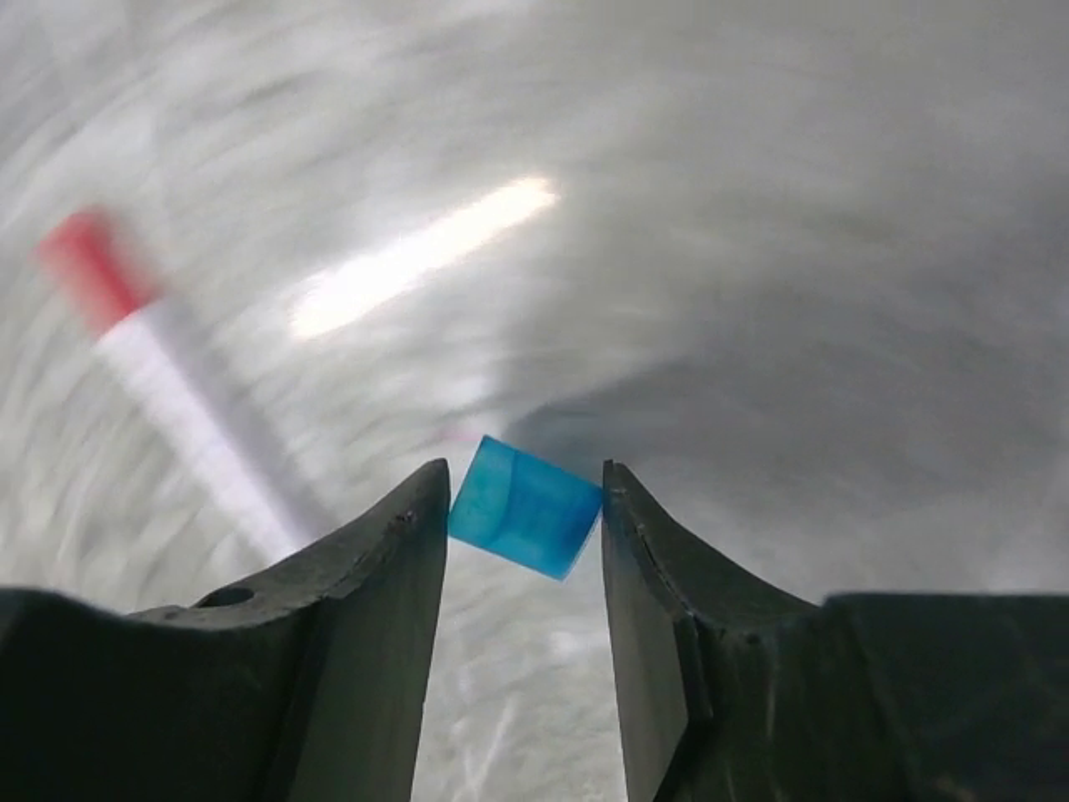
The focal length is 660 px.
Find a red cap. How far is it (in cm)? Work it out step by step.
Pixel: (84, 254)
Edge pixels: (63, 221), (125, 316)
Size in the image = √((125 − 63)² + (316 − 221)²) = 113 px
Physical size ≈ 3.2 cm
Distance from the camera = focal length × physical size / size in the image = 660 × 3.2 / 113 = 18.7 cm
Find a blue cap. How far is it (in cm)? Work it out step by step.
Pixel: (521, 508)
Edge pixels: (462, 482), (587, 538)
Size in the image = √((587 − 462)² + (538 − 482)²) = 137 px
Physical size ≈ 3.0 cm
Distance from the camera = focal length × physical size / size in the image = 660 × 3.0 / 137 = 14.5 cm
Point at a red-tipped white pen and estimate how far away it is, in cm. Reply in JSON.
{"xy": [154, 350], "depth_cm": 19.1}
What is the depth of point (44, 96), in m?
0.176
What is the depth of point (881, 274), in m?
0.138
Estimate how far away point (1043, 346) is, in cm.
13.4
